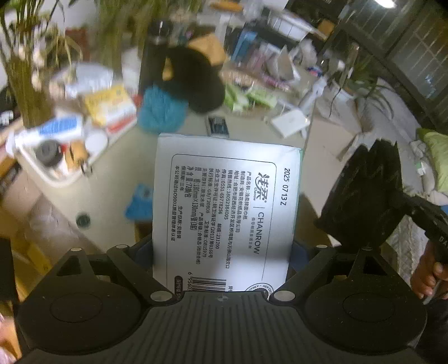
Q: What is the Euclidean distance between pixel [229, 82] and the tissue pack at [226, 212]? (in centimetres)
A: 58.9
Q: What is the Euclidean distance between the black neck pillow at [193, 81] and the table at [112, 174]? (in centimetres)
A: 28.7
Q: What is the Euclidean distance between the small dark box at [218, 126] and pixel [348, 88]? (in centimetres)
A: 146.1
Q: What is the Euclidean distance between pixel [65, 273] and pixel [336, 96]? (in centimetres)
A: 183.3
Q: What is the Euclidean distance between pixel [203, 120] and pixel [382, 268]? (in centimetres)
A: 52.9
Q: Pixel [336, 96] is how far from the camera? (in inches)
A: 55.0
